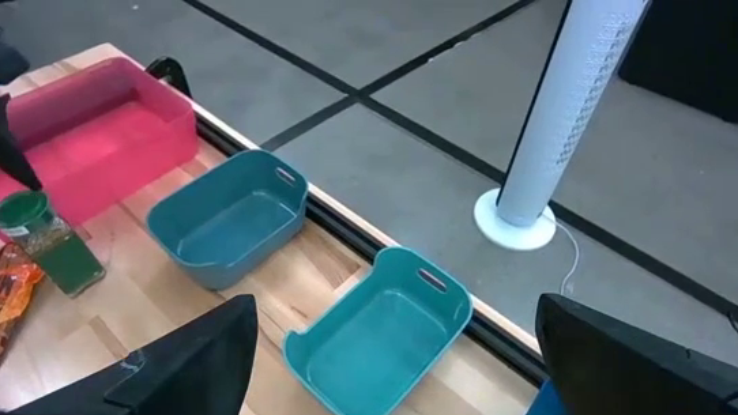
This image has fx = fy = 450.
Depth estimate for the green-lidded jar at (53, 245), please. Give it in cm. 40.2
